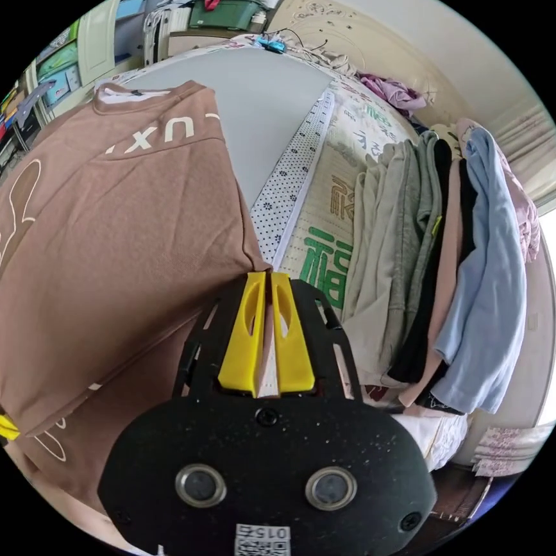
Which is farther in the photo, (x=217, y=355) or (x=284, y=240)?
(x=284, y=240)

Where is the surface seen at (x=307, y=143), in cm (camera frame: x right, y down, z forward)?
(5.4, -23.1, 25.9)

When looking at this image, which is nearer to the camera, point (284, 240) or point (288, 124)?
point (284, 240)

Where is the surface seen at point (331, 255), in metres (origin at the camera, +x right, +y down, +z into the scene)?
(0.067, -0.028, 0.215)

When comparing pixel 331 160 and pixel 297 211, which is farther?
pixel 331 160

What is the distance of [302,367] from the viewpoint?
6.4 centimetres

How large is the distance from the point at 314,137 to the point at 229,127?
0.518 feet

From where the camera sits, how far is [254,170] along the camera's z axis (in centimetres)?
20.6

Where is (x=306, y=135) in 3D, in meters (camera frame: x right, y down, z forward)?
(0.055, -0.259, 0.266)

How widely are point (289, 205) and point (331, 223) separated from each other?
0.06 meters

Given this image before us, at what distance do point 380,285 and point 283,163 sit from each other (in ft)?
0.68

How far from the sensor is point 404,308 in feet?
0.49

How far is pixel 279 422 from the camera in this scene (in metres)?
0.04

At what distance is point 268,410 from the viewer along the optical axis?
0.05 metres

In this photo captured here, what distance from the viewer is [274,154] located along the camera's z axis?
0.23 metres

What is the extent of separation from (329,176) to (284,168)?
77 mm

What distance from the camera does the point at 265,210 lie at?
7.85 inches

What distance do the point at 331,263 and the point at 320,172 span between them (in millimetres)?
150

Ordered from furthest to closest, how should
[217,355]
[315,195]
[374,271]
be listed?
[315,195] → [374,271] → [217,355]

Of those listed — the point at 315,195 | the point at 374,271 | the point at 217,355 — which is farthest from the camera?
the point at 315,195

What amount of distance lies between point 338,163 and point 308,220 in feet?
0.51

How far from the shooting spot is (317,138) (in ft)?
0.90

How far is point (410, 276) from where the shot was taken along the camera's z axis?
159 mm
